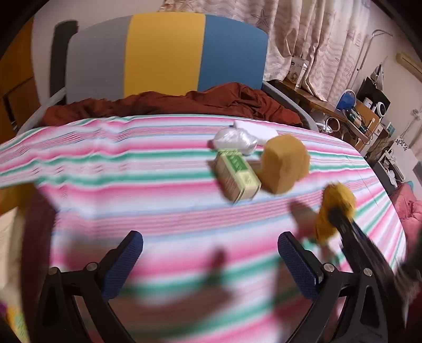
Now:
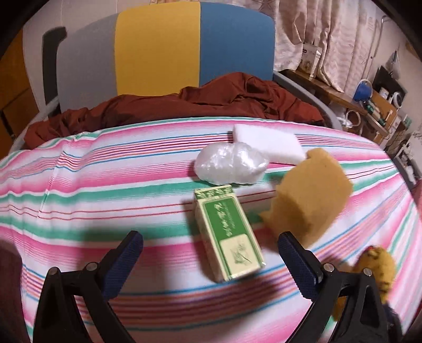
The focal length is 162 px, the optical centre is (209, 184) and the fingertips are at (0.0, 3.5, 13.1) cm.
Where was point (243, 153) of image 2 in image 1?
[243, 135]
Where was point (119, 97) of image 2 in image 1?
[148, 93]
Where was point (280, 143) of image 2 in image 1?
[265, 133]
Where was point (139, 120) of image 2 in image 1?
[164, 112]
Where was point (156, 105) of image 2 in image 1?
[177, 102]
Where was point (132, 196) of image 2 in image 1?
[172, 156]
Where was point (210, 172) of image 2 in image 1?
[223, 145]
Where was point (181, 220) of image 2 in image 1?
[207, 170]
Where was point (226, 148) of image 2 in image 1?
[233, 131]
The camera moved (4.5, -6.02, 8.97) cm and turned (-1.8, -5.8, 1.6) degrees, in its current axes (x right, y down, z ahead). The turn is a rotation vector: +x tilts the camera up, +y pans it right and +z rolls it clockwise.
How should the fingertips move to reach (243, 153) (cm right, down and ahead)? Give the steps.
In image 1: (243, 135)
Lens distortion: too large to triangulate
Estimated depth ≈ 15.0 cm
Right of the camera = (x - centre x) * depth / focal length = (243 - 209) * 15.0 / 162 = 3.1 cm
Down from the camera = (y - centre y) * depth / focal length = (153 - 184) * 15.0 / 162 = -2.9 cm
From the fingertips = (right, down, depth) - fingertips = (3.1, -2.9, 15.0) - (0.0, 3.5, 13.1) = (3.1, -6.4, 1.9) cm
Between the fingers? no
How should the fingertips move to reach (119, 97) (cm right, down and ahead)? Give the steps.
In image 1: (148, 93)
Lens distortion: too large to triangulate
Estimated depth ≈ 22.3 cm
Right of the camera ≈ -15.8 cm
Down from the camera ≈ -15.3 cm
From the fingertips = (right, down, depth) - fingertips = (-15.8, -15.3, 22.3) - (0.0, 3.5, 13.1) = (-15.8, -18.8, 9.2) cm
Between the fingers? no
